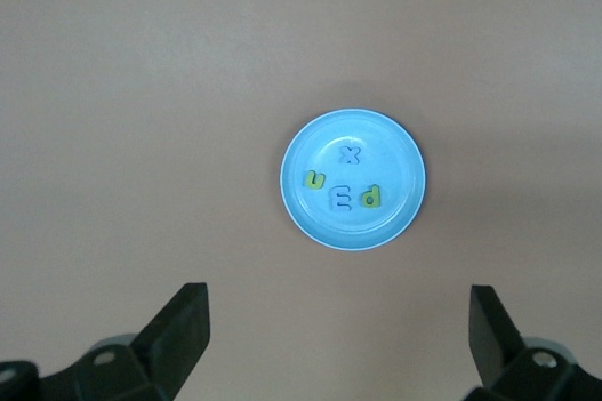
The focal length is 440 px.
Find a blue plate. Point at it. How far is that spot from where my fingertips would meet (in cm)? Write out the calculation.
Where the fingertips would meet: at (339, 310), depth ≈ 16.4 cm
Blue plate: at (352, 177), depth ≈ 63.0 cm
Forward = object depth − fingertip depth = 63.0 − 16.4 = 46.6 cm
Right of the fingertips ≈ -1.0 cm
Down from the fingertips ≈ -1.3 cm
Straight-line distance = √(forward² + right² + down²) = √(46.6² + (-1.0)² + (-1.3)²) = 46.6 cm
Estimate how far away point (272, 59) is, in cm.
61.3
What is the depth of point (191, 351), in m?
0.138
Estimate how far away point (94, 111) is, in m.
0.616
